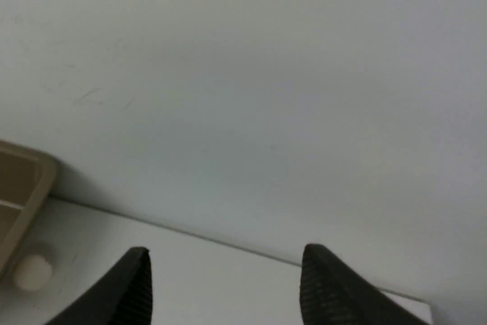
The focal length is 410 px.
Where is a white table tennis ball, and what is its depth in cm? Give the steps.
Pixel: (34, 271)
Endpoints: (19, 261), (44, 285)
Apparent size = sqrt((44 - 19)^2 + (285 - 261)^2) = 35 px
True size: about 4.1 cm
Depth = focal length * true size / apparent size = 410 * 4.1 / 35 = 48.0 cm
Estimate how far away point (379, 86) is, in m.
0.325
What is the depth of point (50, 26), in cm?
33.9
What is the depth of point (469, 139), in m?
0.347
